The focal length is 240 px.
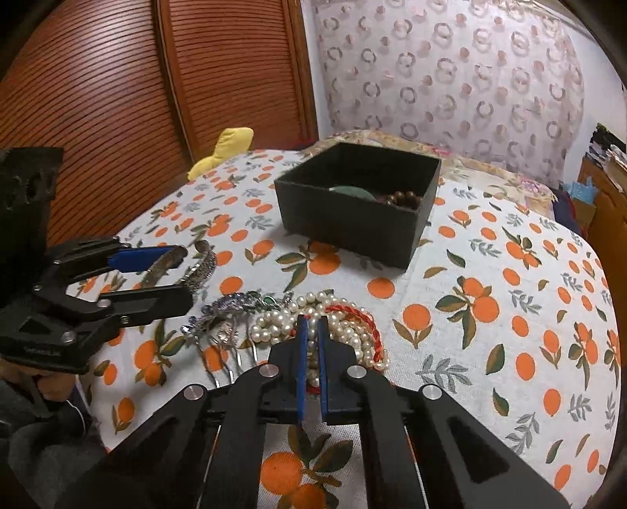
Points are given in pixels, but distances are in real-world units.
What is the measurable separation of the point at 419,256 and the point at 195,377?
0.670 feet

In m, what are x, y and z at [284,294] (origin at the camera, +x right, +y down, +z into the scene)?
(-0.022, 0.024, 0.188)

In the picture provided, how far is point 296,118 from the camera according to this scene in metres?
1.18

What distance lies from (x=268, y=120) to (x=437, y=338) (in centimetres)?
119.2

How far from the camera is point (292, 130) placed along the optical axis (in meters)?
1.18

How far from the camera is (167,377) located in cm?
14.1

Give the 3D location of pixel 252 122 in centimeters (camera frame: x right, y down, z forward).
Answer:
(-27.3, -64.6, 94.3)

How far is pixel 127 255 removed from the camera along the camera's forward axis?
140mm

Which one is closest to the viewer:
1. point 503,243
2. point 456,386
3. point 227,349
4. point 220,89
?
point 456,386

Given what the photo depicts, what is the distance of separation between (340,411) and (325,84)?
247.5 cm

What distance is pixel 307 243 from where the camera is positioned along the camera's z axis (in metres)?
0.23

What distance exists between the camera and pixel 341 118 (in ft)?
6.56

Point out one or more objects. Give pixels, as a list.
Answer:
- red braided cord [359,313]
- wooden slatted door [98,98]

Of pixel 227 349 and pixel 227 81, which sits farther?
pixel 227 81

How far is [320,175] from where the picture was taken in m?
0.26

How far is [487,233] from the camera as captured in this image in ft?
0.68

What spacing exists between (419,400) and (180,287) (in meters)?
0.12

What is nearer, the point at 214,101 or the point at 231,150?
the point at 231,150
